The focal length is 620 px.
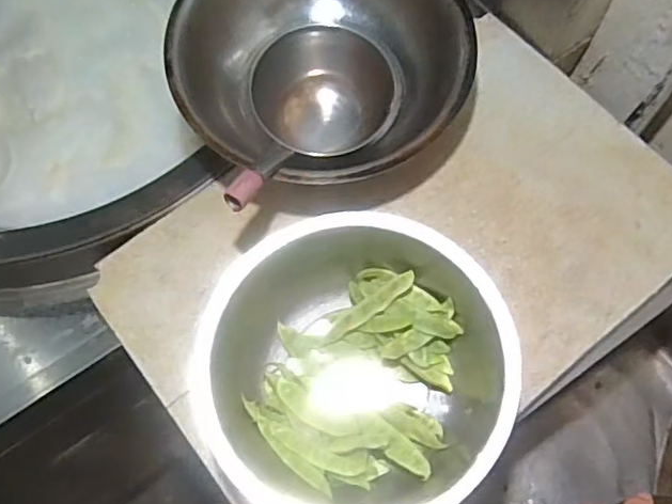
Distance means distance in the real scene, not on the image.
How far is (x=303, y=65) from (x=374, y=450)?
1.349ft

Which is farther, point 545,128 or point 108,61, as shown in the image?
point 108,61

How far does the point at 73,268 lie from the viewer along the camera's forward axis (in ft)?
2.372

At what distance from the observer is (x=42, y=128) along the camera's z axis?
84.0 cm

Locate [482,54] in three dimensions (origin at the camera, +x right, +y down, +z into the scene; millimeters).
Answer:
(180, -243, 770)

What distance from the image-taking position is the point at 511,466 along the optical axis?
78.0 centimetres

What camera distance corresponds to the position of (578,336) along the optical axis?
0.641 meters

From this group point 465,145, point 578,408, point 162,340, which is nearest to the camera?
point 162,340

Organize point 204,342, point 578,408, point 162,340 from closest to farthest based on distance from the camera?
point 204,342 → point 162,340 → point 578,408

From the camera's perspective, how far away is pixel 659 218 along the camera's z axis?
0.683 metres

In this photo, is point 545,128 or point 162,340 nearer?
point 162,340

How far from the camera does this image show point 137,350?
0.647m

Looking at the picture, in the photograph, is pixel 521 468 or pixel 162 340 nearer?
pixel 162 340

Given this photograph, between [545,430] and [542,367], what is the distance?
215 mm

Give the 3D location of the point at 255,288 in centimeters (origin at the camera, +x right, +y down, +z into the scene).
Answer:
(-7.5, 3.5, 58.5)

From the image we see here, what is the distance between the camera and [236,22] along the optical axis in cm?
68.9

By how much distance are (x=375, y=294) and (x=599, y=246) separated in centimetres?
25.4

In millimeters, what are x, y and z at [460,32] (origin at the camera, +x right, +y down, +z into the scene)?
(135, -236, 673)

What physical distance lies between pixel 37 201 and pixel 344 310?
44.3 cm

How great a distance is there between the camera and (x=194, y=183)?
27.72 inches

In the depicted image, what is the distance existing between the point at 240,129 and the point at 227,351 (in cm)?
26.8

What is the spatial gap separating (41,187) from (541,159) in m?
0.629

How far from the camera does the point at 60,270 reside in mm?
718
